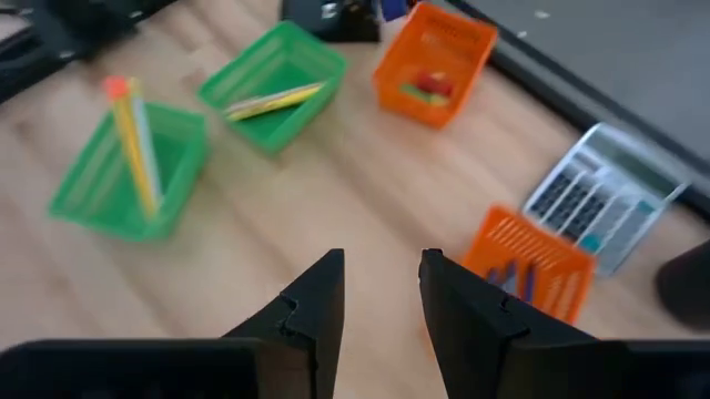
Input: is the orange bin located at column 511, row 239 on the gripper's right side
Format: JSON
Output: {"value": true}
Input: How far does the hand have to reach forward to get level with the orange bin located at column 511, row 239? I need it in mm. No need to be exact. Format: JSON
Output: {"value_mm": 260}
